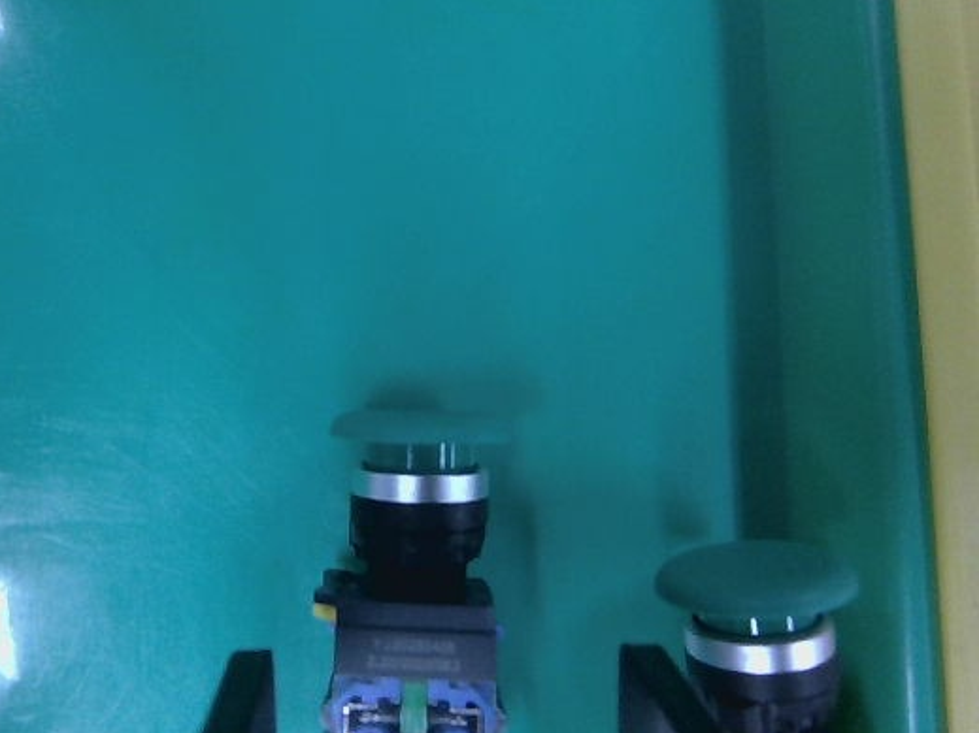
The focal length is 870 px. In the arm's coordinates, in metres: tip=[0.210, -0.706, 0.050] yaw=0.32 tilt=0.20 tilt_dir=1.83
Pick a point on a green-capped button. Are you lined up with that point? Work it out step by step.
Green-capped button: pixel (412, 647)
Spot straight below the gripper: (439, 678)
Offset right in the picture ≈ -0.005 m
Offset up in the picture ≈ 0.006 m
Picture right, in the arm's axes = (cos(yaw), sin(yaw)) = (cos(0.32), sin(0.32)) = (0.949, 0.315)
Picture up, in the arm's axes = (-sin(yaw), cos(yaw)) = (-0.315, 0.949)
Move = offset right × picture right + offset up × picture up = -0.005 × (0.949, 0.315) + 0.006 × (-0.315, 0.949) = (-0.007, 0.004) m
New position = tip + move = (0.210, -0.706) + (-0.007, 0.004) = (0.203, -0.702) m
Length of the move = √((-0.007)² + 0.004²) = 0.008 m
Lined up (within 0.02 m)? 0.008 < 0.02, so yes
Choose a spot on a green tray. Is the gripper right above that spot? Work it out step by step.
Green tray: pixel (149, 298)
Spot straight below the gripper: (439, 678)
Offset right in the picture ≈ -0.065 m
Offset up in the picture ≈ 0.083 m
Picture right, in the arm's axes = (cos(yaw), sin(yaw)) = (cos(0.32), sin(0.32)) = (0.949, 0.315)
Picture up, in the arm's axes = (-sin(yaw), cos(yaw)) = (-0.315, 0.949)
Move = offset right × picture right + offset up × picture up = -0.065 × (0.949, 0.315) + 0.083 × (-0.315, 0.949) = (-0.088, 0.058) m
New position = tip + move = (0.210, -0.706) + (-0.088, 0.058) = (0.122, -0.648) m
Length of the move = √((-0.088)² + 0.058²) = 0.105 m
Lined up (within 0.02 m)? 0.105 ≥ 0.02, so no
